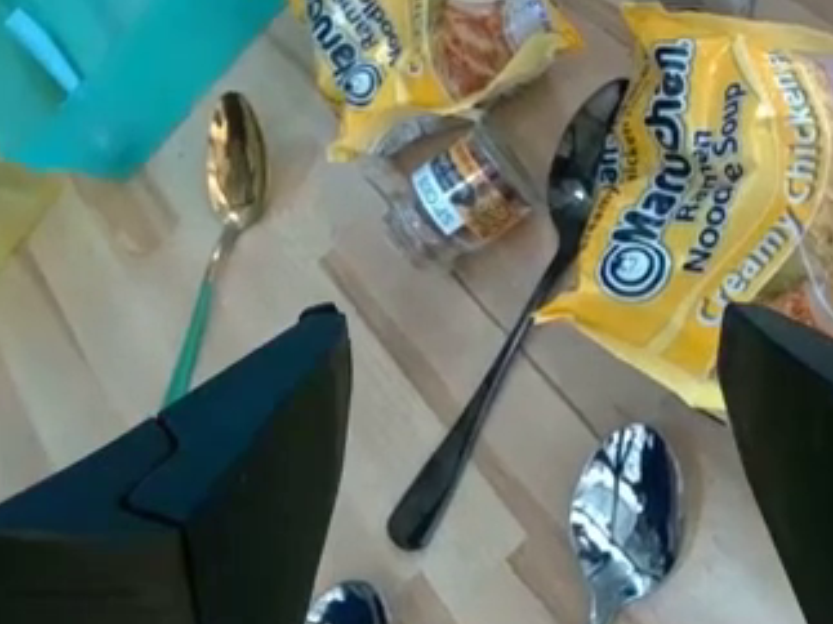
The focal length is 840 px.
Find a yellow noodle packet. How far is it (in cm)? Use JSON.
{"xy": [774, 127], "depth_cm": 26.0}
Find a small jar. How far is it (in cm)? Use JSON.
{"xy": [465, 197], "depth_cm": 32.4}
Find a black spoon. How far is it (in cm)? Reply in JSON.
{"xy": [573, 174], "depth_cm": 32.4}
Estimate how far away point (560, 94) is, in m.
0.36
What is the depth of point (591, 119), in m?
0.32
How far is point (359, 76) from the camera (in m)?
0.36
